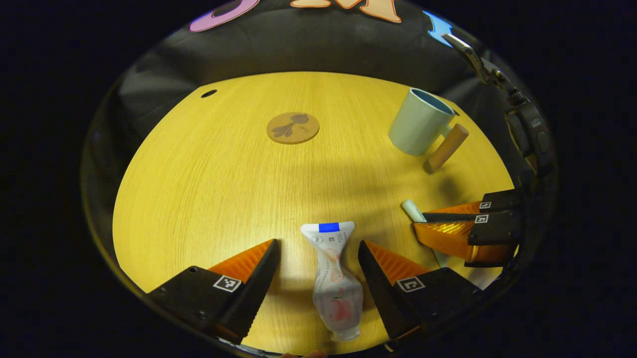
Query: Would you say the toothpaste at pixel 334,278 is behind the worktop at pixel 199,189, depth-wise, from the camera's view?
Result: no
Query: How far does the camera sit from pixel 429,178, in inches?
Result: 9
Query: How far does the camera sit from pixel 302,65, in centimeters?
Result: 41
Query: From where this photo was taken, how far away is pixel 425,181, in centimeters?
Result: 21
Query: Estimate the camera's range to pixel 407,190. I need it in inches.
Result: 8
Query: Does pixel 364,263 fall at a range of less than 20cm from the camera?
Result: yes
